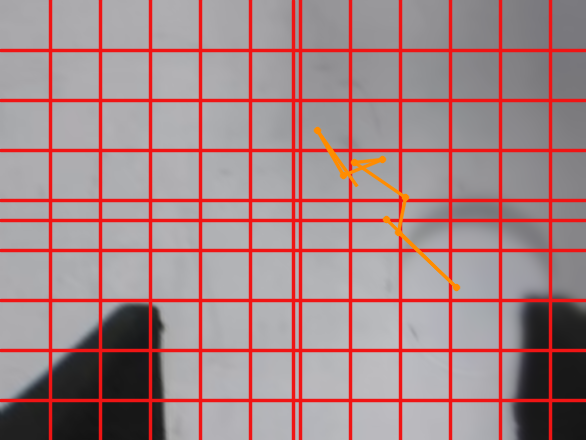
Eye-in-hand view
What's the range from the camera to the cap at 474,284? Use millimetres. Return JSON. {"answer_mm": 200}
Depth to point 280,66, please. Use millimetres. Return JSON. {"answer_mm": 200}
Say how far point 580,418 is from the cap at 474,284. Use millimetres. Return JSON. {"answer_mm": 108}
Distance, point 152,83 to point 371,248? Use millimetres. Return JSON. {"answer_mm": 71}
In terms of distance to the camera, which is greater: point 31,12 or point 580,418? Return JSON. {"answer": "point 31,12"}
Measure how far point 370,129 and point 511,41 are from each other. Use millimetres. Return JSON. {"answer_mm": 40}
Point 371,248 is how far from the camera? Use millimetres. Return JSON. {"answer_mm": 205}
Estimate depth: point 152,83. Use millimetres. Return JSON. {"answer_mm": 210}
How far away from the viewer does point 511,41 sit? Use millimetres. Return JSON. {"answer_mm": 184}
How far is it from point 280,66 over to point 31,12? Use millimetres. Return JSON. {"answer_mm": 68}
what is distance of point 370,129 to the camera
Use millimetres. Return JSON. {"answer_mm": 198}
